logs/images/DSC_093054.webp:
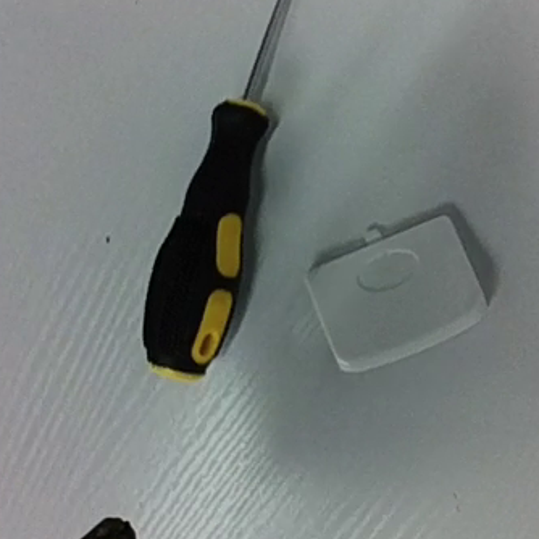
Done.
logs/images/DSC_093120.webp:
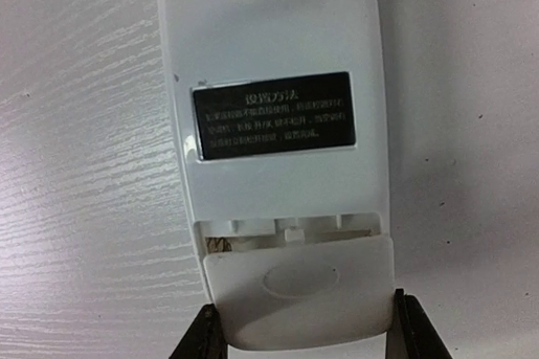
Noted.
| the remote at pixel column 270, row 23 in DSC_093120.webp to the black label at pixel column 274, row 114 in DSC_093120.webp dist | 2 cm. |
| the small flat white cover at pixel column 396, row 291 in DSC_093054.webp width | 5 cm. |
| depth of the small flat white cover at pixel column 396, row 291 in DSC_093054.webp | 17 cm. |
